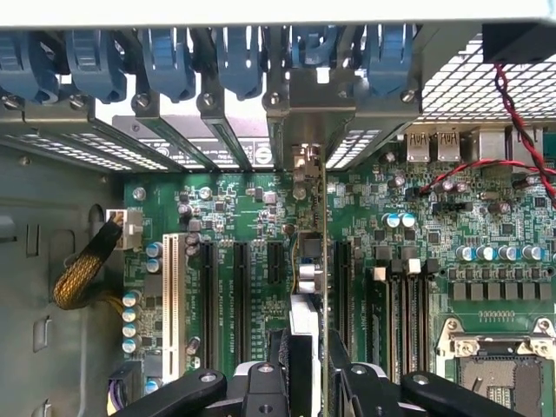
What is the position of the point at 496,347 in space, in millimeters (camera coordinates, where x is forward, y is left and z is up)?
(206, -134, -83)

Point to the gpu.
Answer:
(306, 269)

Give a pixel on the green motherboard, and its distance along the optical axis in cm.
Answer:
(234, 209), 21.4 cm

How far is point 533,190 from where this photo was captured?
212mm

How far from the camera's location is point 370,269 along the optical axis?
21.1 cm

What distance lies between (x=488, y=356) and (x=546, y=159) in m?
0.127

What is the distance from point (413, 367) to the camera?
207mm

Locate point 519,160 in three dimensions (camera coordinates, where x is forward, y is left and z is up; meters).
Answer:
(0.183, -0.131, 0.028)

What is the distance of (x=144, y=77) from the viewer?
103 mm

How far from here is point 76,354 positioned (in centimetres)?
17.7

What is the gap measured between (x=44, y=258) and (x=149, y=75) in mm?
112

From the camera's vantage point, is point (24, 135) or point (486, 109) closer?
point (24, 135)

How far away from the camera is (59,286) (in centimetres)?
14.4

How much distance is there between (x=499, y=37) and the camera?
0.265ft

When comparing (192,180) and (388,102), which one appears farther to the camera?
(192,180)

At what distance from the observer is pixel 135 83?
103mm

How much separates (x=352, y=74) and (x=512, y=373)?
0.694 ft

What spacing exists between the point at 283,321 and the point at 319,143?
0.391 feet

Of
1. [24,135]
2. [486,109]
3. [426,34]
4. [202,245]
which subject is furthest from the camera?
[202,245]
